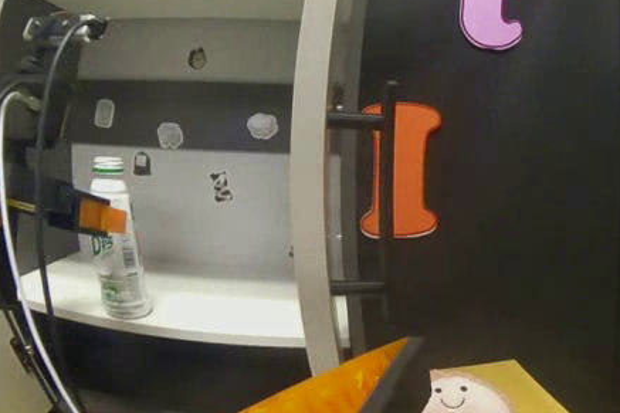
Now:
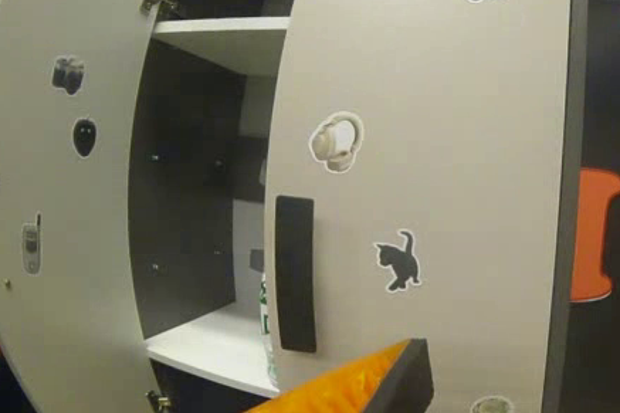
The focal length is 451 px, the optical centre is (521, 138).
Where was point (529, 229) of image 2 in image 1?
hidden
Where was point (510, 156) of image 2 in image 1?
hidden
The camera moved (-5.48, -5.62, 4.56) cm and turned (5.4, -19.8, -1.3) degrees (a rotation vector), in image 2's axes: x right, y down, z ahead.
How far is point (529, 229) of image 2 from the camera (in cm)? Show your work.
Same point in image 1: hidden, so can't triangulate
Estimated depth ≈ 44.6 cm
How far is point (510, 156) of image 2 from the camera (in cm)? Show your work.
Same point in image 1: hidden, so can't triangulate
Estimated depth ≈ 45.3 cm
